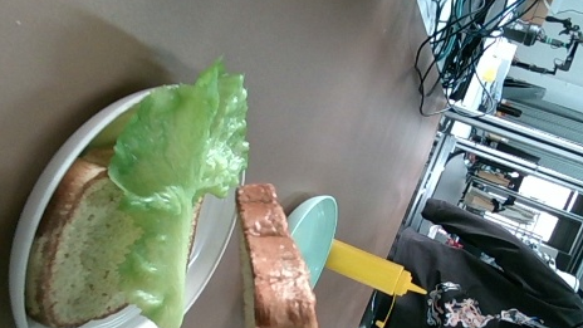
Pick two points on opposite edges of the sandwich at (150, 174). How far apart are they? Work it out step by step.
Actual size: about 15.3 cm
Edge pixels: (90, 320), (188, 85)
Apparent size = sqrt((188 - 90)^2 + (320 - 85)^2) = 255 px
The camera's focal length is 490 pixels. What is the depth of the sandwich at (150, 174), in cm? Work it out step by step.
Depth = focal length * actual size / apparent size = 490 * 15.3 / 255 = 29.4 cm
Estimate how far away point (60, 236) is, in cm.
24.1
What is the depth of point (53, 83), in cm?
23.8
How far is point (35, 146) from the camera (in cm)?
24.2
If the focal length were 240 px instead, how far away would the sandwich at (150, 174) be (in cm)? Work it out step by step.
Depth = focal length * actual size / apparent size = 240 * 15.3 / 255 = 14.4 cm
